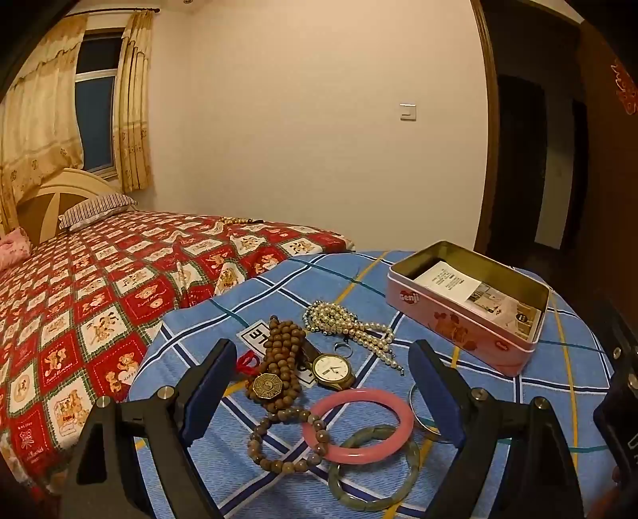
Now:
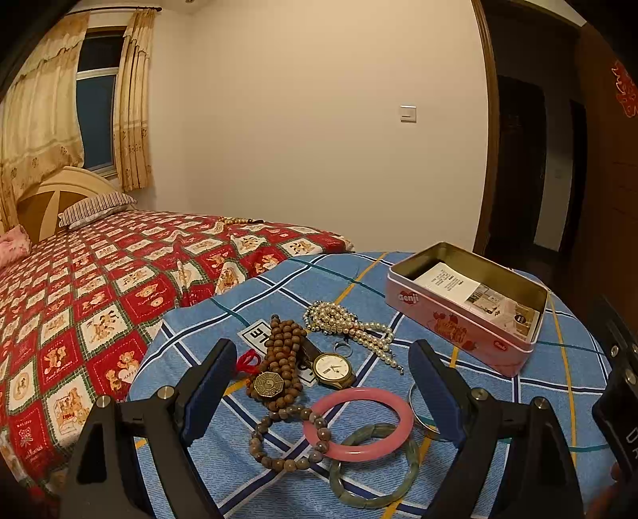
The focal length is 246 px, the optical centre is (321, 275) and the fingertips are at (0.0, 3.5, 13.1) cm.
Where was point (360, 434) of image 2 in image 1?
[359, 435]
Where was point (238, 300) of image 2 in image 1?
[237, 301]
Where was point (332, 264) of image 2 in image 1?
[332, 263]
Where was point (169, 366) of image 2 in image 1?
[168, 367]
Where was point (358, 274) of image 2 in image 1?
[358, 273]
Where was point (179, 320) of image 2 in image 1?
[178, 321]
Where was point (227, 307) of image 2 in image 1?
[226, 308]
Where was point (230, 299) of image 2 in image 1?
[229, 300]
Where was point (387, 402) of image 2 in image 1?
[387, 403]
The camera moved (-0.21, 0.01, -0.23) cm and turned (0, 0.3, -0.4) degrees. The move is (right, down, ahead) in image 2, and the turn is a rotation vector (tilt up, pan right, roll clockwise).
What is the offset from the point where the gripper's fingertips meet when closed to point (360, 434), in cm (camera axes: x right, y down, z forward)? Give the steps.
In image 1: (359, 435)
Lens distortion: too large to triangulate
Depth ≈ 14.5 cm
Right of the camera ≈ 2.7 cm
Down from the camera ≈ 11.1 cm
Offset = (right, down, depth) - fingertips = (2.7, 11.1, 14.5) - (0.0, 3.5, 13.1) = (2.7, 7.6, 1.4) cm
Between the fingers? no
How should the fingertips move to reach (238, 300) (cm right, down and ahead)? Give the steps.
In image 1: (237, 301)
Lens distortion: small
Without the rotation = (237, 301) rotated by (0, -0.3, 0.4) degrees = (235, 300)
Shift in x = 235 - 238 = -3 px, too small to triangulate
Depth ≈ 29.0 cm
Right of the camera ≈ -10.2 cm
Down from the camera ≈ 3.1 cm
Offset = (right, down, depth) - fingertips = (-10.2, 3.1, 29.0) - (0.0, 3.5, 13.1) = (-10.2, -0.4, 15.9) cm
Between the fingers? no
